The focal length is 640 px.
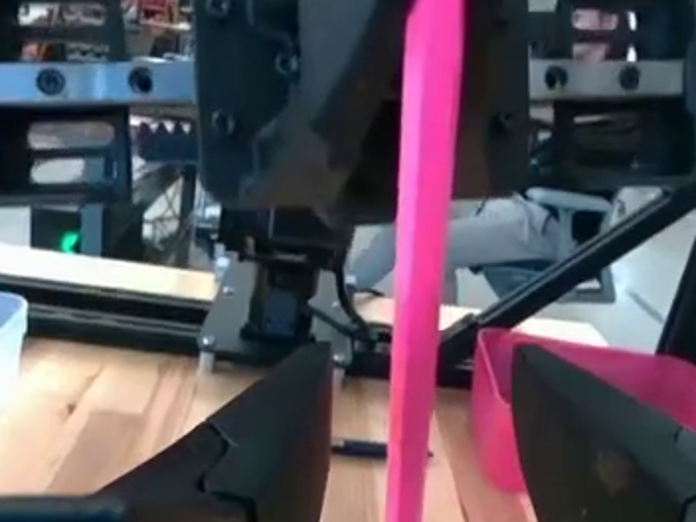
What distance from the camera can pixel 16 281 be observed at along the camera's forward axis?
0.597m

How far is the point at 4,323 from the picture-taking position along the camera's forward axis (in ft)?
1.492

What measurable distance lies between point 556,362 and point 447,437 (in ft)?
1.368

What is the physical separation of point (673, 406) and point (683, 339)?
71 millimetres

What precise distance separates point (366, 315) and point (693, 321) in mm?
306

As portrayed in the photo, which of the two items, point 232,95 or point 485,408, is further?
point 485,408

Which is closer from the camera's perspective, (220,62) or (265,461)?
(265,461)

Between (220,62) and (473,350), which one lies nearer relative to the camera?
(220,62)

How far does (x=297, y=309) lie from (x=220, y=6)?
0.408 meters

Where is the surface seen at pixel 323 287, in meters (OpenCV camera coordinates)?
(-0.023, 0.025, 0.601)

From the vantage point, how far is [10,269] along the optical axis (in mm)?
630

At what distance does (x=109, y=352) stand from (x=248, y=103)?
43.2 cm

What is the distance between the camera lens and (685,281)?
0.553m

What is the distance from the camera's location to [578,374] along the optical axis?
0.291ft

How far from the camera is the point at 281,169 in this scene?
0.499ft

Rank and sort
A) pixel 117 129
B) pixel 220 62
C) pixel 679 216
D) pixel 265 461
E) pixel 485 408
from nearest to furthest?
pixel 265 461
pixel 220 62
pixel 117 129
pixel 485 408
pixel 679 216

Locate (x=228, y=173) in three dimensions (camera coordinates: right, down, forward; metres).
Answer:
(-0.029, -0.022, 0.159)

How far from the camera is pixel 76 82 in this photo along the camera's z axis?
0.176 meters

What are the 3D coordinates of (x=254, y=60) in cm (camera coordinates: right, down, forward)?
(-2.3, -4.9, 15.7)

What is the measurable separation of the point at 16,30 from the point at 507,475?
392mm

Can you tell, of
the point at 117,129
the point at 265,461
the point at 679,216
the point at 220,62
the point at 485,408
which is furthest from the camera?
the point at 679,216

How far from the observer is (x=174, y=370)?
52.5cm

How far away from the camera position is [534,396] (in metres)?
0.089
